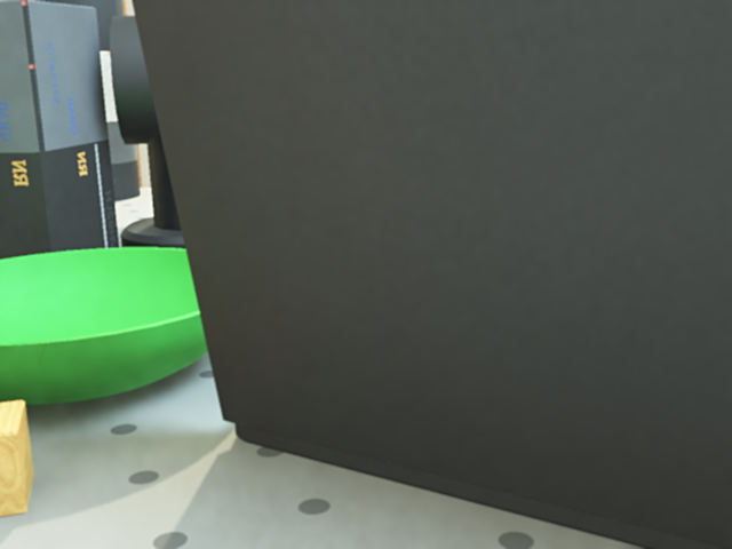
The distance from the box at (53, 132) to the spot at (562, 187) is 357 mm.
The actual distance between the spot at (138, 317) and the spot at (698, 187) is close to 326 mm.
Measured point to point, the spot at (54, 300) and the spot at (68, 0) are 520 mm apart.
